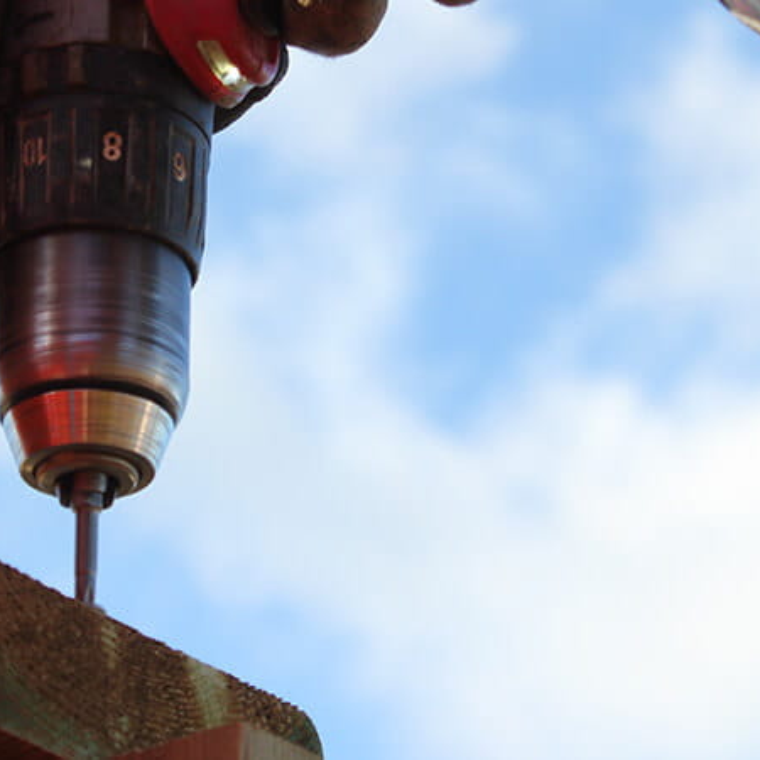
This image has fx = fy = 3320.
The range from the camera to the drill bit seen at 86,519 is 70.3 cm.
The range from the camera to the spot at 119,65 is 72.4 cm.
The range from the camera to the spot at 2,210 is 71.5 cm.
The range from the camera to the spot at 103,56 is 72.3 cm.
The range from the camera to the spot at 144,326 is 71.3 cm.
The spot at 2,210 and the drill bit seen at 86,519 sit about 7.0 cm from each other.
